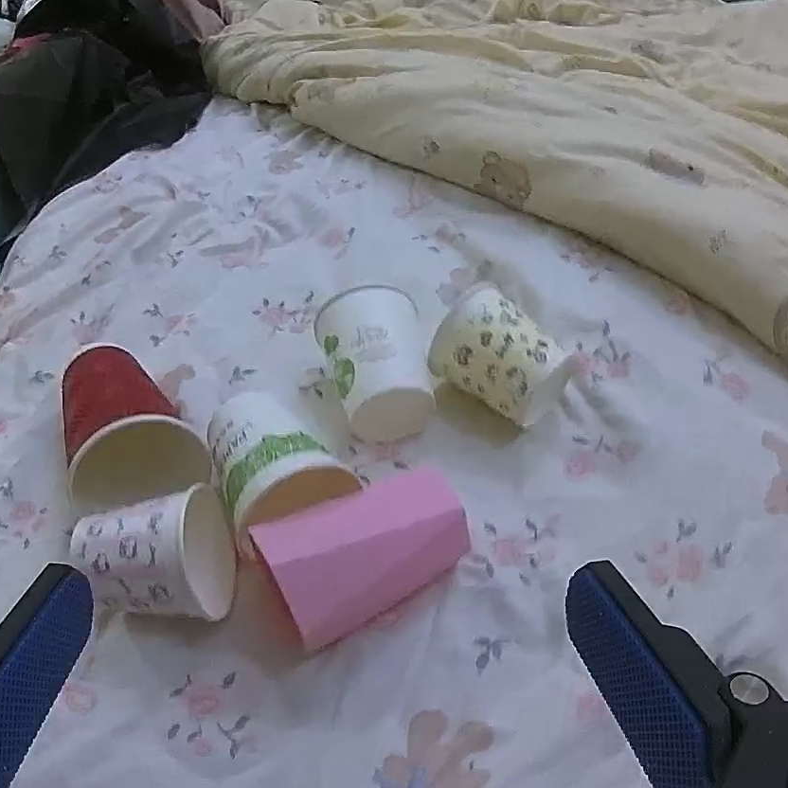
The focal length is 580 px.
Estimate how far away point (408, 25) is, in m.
0.903
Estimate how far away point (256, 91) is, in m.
0.793
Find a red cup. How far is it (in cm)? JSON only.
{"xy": [121, 422], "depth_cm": 29.2}
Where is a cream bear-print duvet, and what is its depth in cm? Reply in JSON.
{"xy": [779, 134], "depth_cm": 40.9}
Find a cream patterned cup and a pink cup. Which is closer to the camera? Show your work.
Cream patterned cup: pixel (495, 356), depth ≈ 32.4 cm
Pink cup: pixel (363, 555), depth ≈ 25.3 cm
Compare the depths: 25.3 < 32.4
Answer: pink cup
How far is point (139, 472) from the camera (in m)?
0.313
